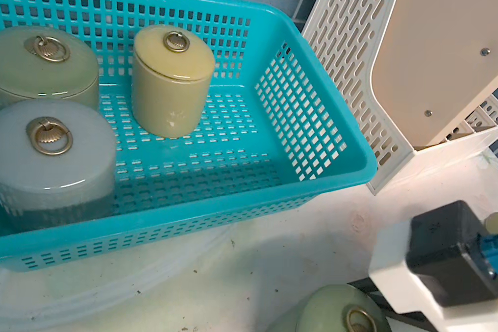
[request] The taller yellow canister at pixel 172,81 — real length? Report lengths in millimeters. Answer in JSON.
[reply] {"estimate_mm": 113}
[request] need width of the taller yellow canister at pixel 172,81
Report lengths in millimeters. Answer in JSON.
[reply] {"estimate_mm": 76}
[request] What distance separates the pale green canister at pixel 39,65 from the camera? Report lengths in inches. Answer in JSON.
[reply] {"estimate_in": 10.0}
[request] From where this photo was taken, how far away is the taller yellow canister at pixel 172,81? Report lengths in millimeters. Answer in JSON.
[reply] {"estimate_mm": 318}
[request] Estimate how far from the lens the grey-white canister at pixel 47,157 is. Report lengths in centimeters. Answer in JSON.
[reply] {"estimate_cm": 21.8}
